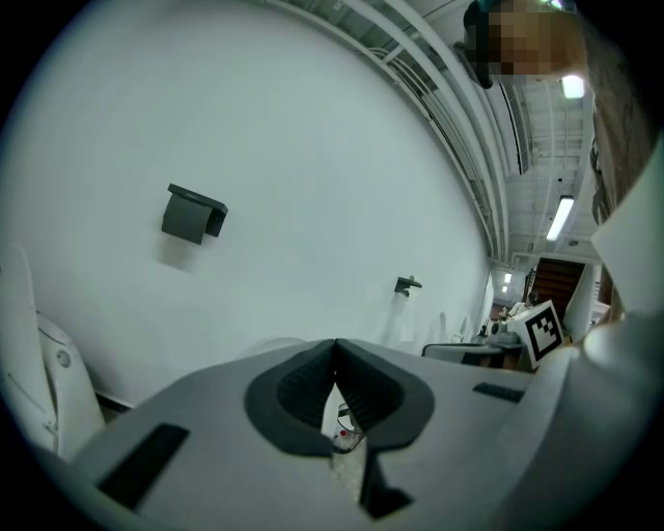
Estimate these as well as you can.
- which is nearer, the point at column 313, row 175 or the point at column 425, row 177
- the point at column 313, row 175
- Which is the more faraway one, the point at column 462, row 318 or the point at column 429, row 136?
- the point at column 462, row 318
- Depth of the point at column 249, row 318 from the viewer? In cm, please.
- about 53.2 cm
